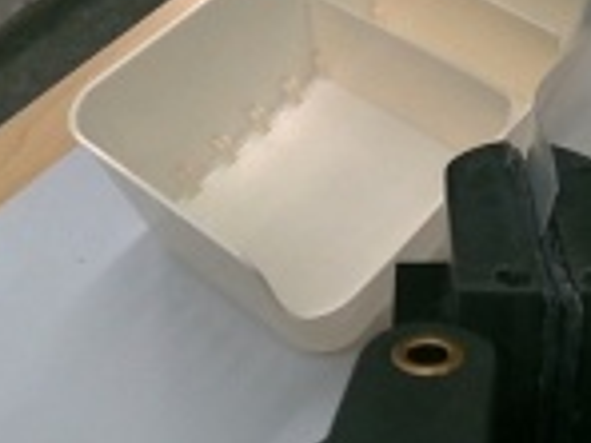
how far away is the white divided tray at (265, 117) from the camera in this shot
47.2 cm.
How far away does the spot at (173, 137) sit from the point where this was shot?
43.3 cm.
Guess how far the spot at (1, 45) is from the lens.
150.3 cm.
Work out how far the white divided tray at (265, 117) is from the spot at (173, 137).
6.0 cm.
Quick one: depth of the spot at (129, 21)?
148.8 cm.
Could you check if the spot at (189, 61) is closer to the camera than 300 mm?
No.
